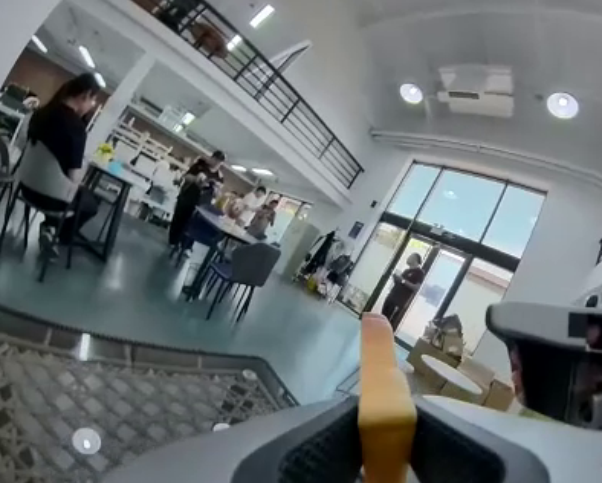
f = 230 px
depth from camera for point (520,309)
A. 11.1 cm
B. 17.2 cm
A

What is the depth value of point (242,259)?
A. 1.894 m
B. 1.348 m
A

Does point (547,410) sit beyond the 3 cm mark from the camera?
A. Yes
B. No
A

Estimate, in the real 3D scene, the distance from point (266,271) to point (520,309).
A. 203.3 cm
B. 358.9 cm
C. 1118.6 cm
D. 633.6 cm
A

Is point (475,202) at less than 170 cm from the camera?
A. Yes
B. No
B

